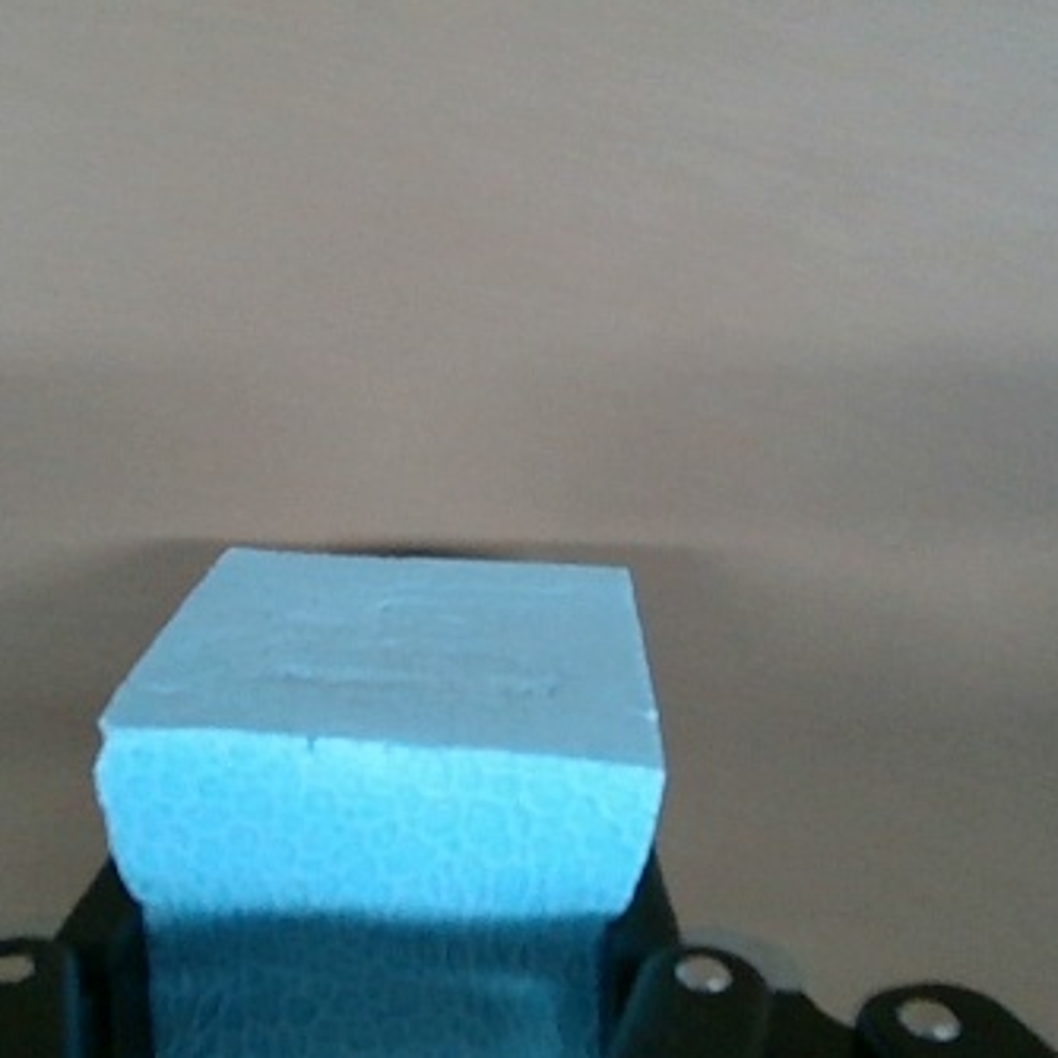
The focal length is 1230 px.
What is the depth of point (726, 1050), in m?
0.105
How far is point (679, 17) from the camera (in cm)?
19.7
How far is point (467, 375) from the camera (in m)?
0.204
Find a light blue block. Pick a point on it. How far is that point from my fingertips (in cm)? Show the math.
Where the fingertips would meet: pixel (392, 915), depth ~ 16.4 cm
Light blue block: pixel (378, 777), depth ~ 12.3 cm
Forward = object depth - fingertip depth = 12.3 - 16.4 = -4.1 cm
Right of the fingertips ~ 0.1 cm
Down from the fingertips ~ -3.0 cm
Straight-line distance = sqrt(forward**2 + right**2 + down**2) = sqrt((-4.1)**2 + 0.1**2 + (-3.0)**2) = 5.1 cm
